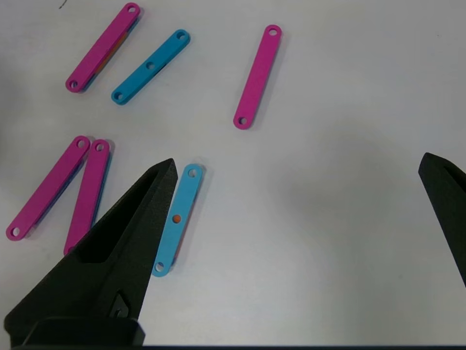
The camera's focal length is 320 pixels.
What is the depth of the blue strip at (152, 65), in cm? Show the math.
True size ≈ 11.8 cm
Endpoints: (115, 102), (187, 32)
Size in pixels = sqrt((187 - 115)^2 + (102 - 32)^2) = 100 px
Distance = focal length * true size / size in pixels = 320 * 11.8 / 100 = 37.8 cm
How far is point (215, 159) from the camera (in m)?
0.348
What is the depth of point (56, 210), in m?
0.343
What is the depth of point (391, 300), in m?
0.312
